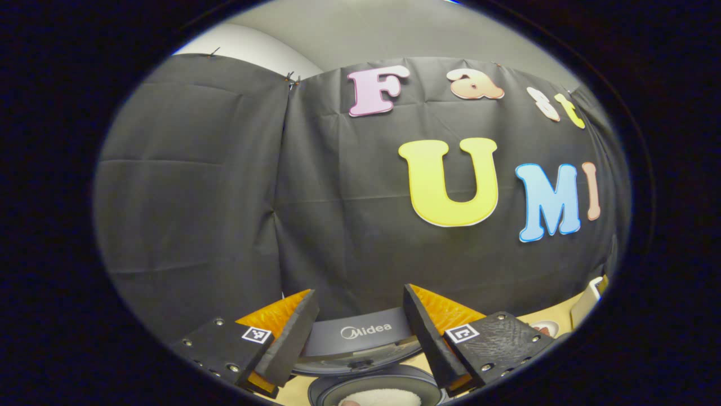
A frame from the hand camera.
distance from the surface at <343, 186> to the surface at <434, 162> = 13.3 inches
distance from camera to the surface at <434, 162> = 21.9 inches
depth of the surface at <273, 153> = 28.3 inches
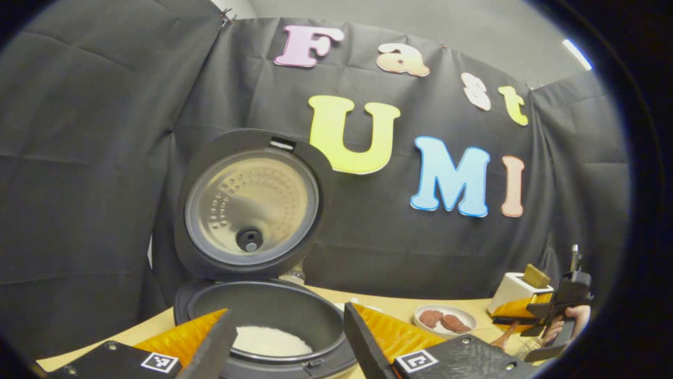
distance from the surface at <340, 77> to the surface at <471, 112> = 24.8 inches
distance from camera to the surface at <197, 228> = 10.7 inches
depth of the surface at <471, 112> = 34.9 inches
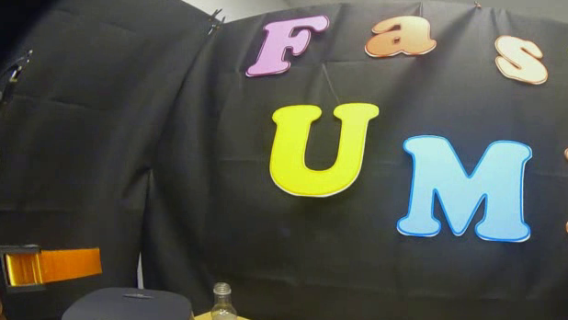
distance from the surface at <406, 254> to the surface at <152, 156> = 37.6 inches
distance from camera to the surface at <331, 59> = 36.1 inches
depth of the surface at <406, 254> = 25.8 inches
